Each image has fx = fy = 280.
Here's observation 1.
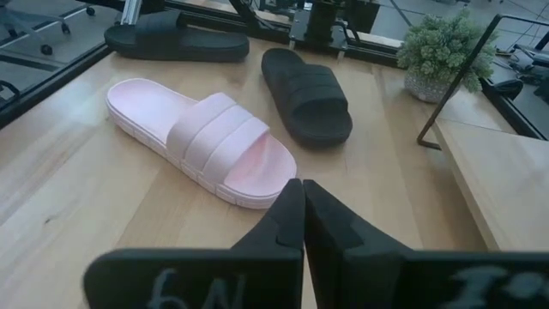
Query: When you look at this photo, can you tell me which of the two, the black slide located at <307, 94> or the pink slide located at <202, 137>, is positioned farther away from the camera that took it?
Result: The black slide.
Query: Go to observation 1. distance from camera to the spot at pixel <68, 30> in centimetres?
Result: 220.5 centimeters.
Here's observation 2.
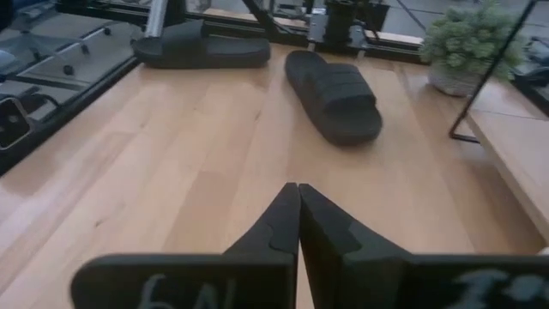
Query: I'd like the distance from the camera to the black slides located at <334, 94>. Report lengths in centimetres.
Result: 35.7 centimeters.
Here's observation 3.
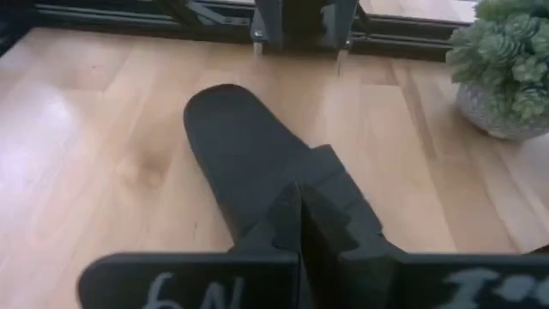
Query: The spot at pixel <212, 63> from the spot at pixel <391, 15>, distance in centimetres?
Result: 25.2 centimeters.
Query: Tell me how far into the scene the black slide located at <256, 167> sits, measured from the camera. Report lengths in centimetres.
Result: 20.1 centimeters.
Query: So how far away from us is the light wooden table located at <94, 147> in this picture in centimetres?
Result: 25.2 centimeters.
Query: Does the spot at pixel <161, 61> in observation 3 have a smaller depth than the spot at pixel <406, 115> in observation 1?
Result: Yes.
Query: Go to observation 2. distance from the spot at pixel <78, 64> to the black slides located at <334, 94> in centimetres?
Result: 243.6 centimeters.
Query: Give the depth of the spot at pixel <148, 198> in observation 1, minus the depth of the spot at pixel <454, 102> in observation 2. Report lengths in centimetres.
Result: -20.5 centimeters.
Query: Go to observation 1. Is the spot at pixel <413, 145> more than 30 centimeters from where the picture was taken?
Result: Yes.
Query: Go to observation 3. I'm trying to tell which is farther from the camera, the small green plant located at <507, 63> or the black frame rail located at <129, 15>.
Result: The black frame rail.
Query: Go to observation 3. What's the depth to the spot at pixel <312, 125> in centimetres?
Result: 28.1 centimeters.
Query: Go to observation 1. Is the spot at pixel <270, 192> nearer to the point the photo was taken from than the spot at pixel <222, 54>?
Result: Yes.
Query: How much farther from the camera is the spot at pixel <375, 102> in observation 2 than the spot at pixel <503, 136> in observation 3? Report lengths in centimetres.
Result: 10.2 centimeters.
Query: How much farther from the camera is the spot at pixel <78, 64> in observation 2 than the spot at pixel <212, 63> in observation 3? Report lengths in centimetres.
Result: 179.4 centimeters.
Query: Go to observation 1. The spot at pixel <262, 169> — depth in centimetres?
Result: 29.4 centimeters.
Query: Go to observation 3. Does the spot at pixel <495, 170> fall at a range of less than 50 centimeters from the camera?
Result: Yes.
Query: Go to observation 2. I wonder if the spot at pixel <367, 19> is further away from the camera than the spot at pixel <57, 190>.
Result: Yes.
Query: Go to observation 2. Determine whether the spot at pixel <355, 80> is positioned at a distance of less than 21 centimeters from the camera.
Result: No.
